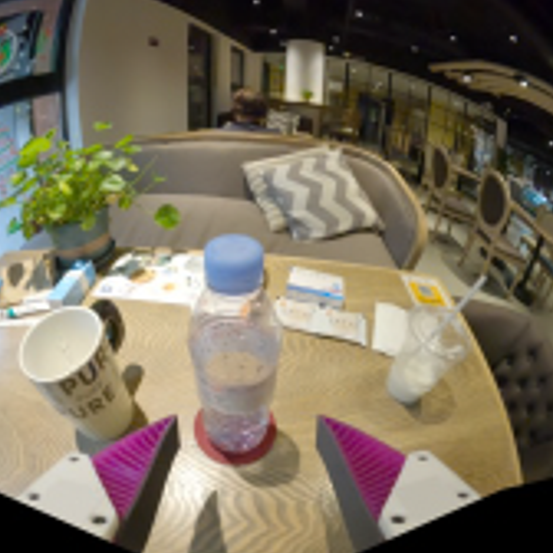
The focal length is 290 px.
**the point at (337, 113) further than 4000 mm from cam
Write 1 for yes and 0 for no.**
1

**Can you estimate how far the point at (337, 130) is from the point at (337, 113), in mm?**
903 mm

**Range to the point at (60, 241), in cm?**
42.9 cm

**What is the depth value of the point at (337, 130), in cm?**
443.0 cm

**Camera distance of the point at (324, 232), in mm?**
1138 mm

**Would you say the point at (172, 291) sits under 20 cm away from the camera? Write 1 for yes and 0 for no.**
0

